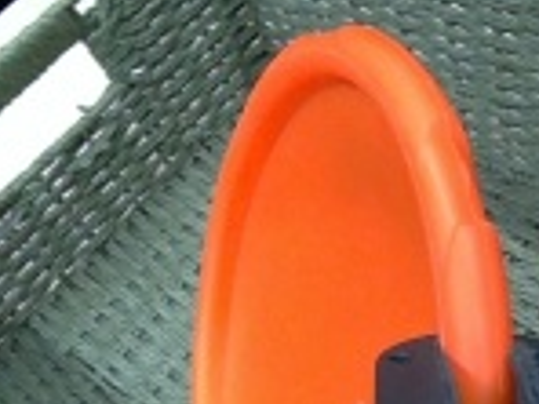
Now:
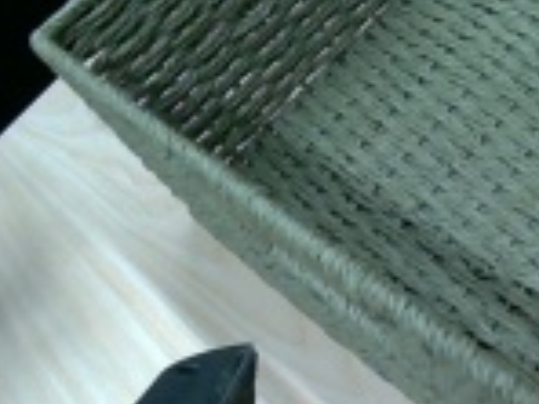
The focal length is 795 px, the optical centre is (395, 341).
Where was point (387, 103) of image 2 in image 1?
[151, 308]
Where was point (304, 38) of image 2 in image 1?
[60, 236]
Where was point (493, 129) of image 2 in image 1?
hidden
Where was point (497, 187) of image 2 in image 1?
out of view
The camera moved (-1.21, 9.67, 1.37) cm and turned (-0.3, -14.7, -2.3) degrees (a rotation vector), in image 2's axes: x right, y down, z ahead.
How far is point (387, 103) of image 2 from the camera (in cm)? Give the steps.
In image 1: (151, 308)
Lens distortion: small
Corrected for the turn = (151, 308) rotated by (0.3, 14.7, 2.3) degrees = (364, 300)
Shift in y = 300 - 103 = 197 px
Pixels from centre = 300 - 341 = -41 px
Depth = (focal length * move down - pixels from centre * move ahead) / shift = (795 * 9.67 - (-41) * 1.37) / 197 = (7687.65 - (-56.17)) / 197 = 7743.82 / 197 = 39.3 cm
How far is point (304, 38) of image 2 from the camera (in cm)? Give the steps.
In image 1: (60, 236)
Lens distortion: small
Corrected for the turn = (60, 236) rotated by (0.3, 14.7, 2.3) degrees = (285, 231)
Shift in y = 231 - 38 = 193 px
Pixels from centre = 231 - 341 = -110 px
Depth = (focal length * move down - pixels from centre * move ahead) / shift = (795 * 9.67 - (-110) * 1.37) / 193 = (7687.65 - (-150.7)) / 193 = 7838.35 / 193 = 40.6 cm
